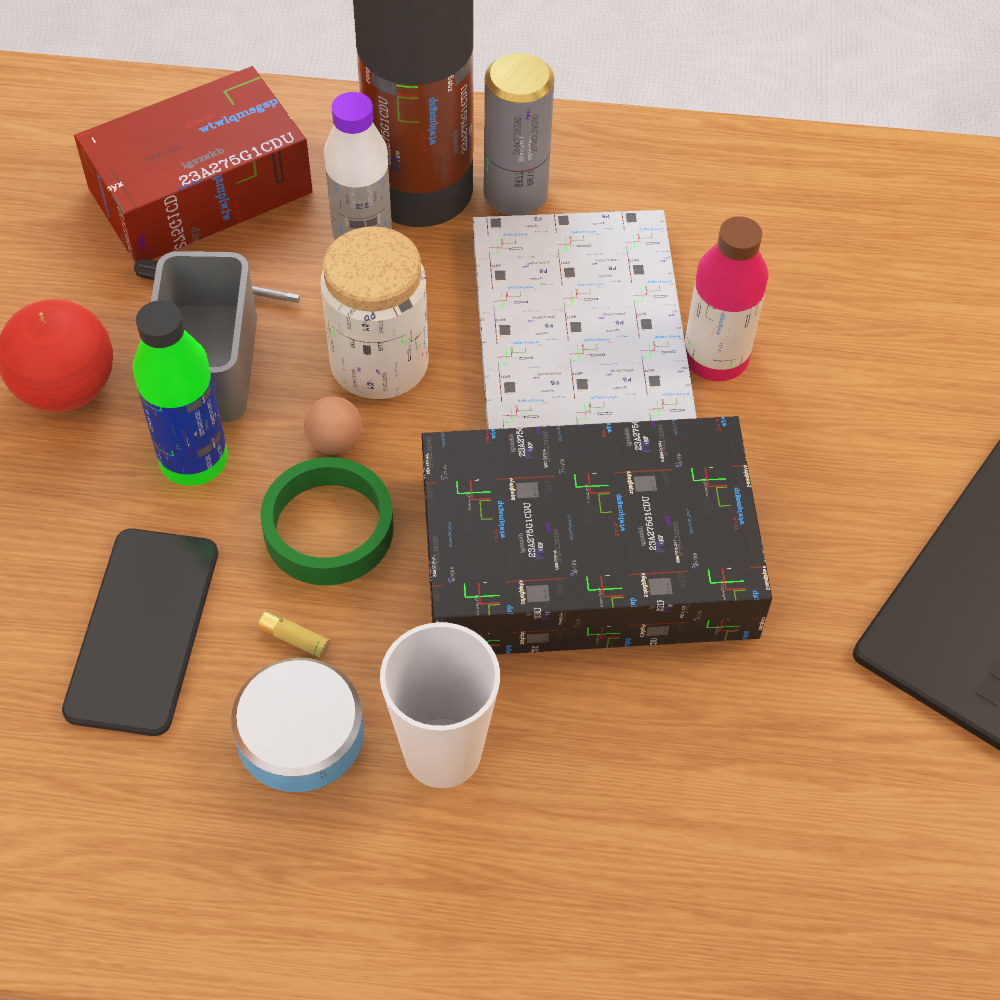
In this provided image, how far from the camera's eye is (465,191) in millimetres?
1359

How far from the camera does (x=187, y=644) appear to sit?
114.5 cm

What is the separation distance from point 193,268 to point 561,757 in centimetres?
47.1

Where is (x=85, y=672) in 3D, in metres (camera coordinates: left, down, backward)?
(0.281, 0.117, -1.132)

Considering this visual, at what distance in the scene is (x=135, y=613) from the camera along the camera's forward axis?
115.7 centimetres

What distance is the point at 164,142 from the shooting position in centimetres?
132.4

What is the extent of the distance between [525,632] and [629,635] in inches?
2.87

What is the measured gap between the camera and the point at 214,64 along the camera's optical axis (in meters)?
2.672

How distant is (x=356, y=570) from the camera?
1175 millimetres

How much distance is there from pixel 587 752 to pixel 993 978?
0.290 m

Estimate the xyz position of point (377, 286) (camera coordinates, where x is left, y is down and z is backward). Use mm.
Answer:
(86, -150, -1174)

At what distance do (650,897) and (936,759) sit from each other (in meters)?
0.218

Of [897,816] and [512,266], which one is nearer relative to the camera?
[897,816]

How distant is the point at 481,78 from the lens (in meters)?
2.664

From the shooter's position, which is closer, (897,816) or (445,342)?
(897,816)

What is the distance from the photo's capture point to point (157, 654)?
1140 mm

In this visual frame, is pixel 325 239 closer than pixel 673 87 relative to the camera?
Yes
